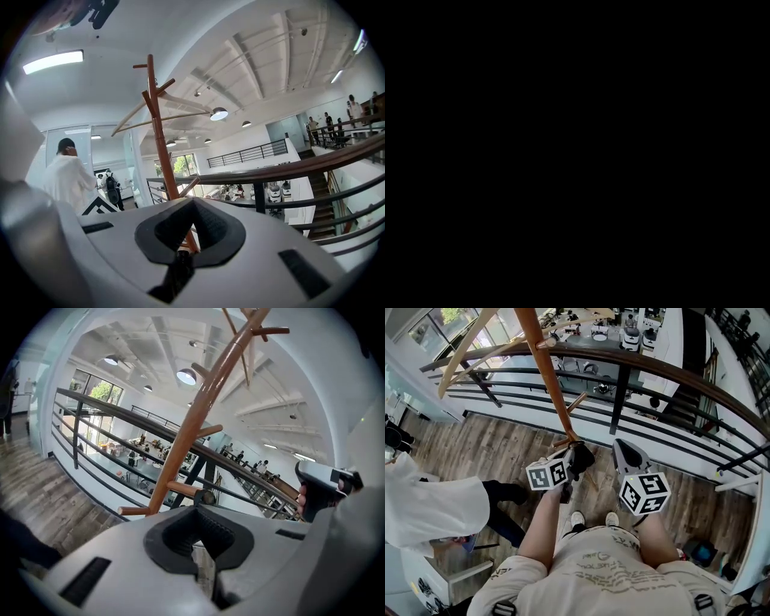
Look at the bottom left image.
How much distance separates the camera from the surface at (242, 423)?
Answer:
About 5.52 m
I need the actual distance from the rack at (194, 423) to the surface at (204, 387), not the on-screen one.
Answer:
About 0.06 m
What's the camera's distance to the surface at (210, 417)?
Answer:
About 5.43 m
How far does the camera sit from the surface at (174, 420)?
Answer:
About 5.49 m
what depth is the rack at (194, 423) at
Answer:
About 0.14 m
which is nearer, the low peg at (179, 487) or the surface at (193, 389)
Answer:
The low peg at (179, 487)
Of the surface at (109, 430) and the surface at (165, 521), which one is farther from the camera?
Answer:
The surface at (109, 430)
